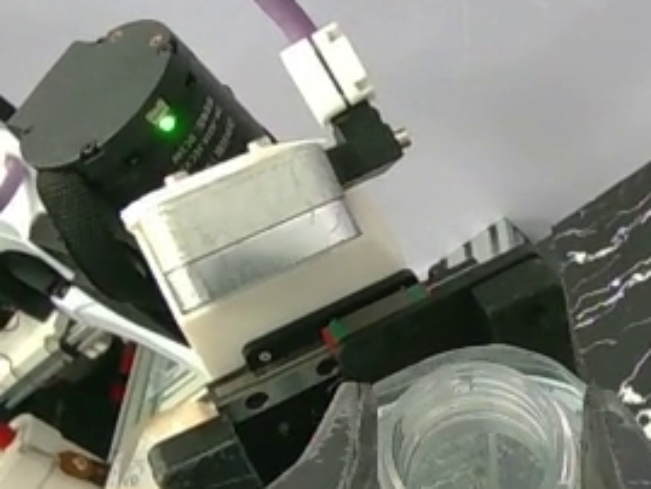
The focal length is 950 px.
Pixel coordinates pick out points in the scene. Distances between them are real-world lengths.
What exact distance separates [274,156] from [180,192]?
21mm

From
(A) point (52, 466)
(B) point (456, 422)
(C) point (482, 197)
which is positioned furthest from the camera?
(A) point (52, 466)

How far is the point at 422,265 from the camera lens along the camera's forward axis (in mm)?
909

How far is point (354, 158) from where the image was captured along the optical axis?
0.21 meters

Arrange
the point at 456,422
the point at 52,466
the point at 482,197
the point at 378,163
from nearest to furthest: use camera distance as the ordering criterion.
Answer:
the point at 456,422, the point at 378,163, the point at 482,197, the point at 52,466

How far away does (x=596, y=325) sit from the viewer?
2.273 ft

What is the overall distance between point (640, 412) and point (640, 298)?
101 millimetres

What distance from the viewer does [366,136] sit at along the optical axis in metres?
0.22

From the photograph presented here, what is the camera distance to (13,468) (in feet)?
3.05

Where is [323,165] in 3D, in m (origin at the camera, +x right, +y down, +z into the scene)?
(0.000, -0.017, 0.209)

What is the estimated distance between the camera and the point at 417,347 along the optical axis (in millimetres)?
250

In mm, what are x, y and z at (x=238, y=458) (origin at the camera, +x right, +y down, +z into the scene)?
(-20, 51, 231)

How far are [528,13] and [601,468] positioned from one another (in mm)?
688

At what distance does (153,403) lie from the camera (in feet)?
3.84

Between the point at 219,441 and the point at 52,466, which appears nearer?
the point at 219,441

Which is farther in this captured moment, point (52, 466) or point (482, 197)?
point (52, 466)

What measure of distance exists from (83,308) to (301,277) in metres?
0.38

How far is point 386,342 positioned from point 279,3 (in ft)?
0.28

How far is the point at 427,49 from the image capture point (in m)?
0.77

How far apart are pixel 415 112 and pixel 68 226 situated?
0.54 m

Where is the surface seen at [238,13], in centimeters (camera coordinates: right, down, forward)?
(-6.4, -17.8, 76.6)

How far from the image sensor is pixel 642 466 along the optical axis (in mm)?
100

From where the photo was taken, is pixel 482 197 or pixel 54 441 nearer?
pixel 482 197
